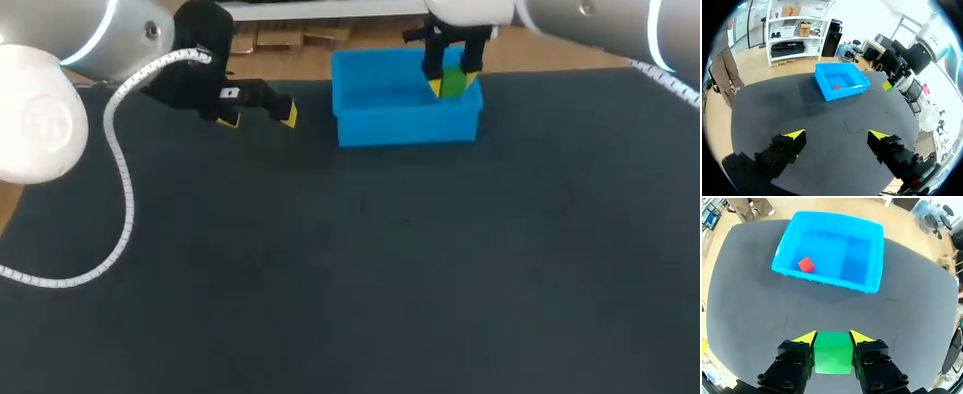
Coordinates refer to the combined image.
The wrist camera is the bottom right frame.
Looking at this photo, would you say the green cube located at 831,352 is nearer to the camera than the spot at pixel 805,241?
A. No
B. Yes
B
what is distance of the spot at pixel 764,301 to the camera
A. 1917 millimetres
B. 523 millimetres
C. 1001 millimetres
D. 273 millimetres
D
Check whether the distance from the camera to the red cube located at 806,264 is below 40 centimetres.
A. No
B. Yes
B
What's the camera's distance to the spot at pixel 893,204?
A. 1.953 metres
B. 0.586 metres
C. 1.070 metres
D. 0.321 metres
C
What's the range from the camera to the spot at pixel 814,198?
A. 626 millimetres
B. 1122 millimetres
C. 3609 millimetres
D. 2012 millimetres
B
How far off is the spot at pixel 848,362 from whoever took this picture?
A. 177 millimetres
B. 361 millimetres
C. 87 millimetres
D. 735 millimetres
C
